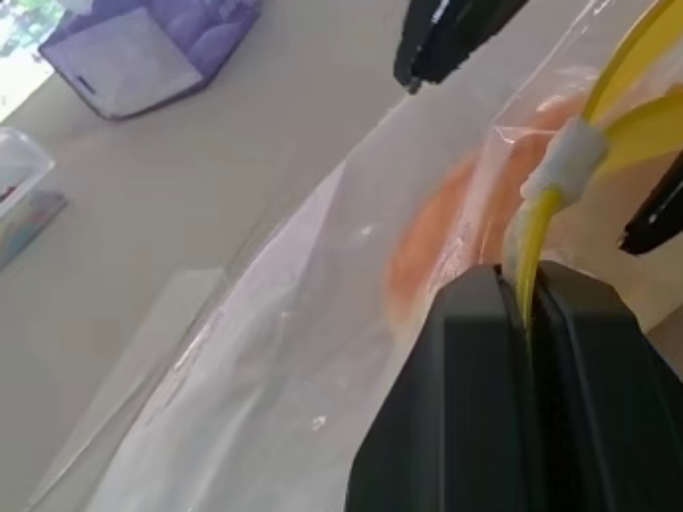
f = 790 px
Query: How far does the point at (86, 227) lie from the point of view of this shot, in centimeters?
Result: Approximately 41.7 centimeters
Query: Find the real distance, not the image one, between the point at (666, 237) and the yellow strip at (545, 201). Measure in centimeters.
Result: Approximately 2.6 centimeters
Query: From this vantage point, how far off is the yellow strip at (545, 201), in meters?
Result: Approximately 0.093 meters
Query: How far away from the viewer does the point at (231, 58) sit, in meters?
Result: Approximately 0.488 meters
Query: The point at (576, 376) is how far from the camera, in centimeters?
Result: Approximately 6.9 centimeters
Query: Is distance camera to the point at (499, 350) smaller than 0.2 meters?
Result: Yes
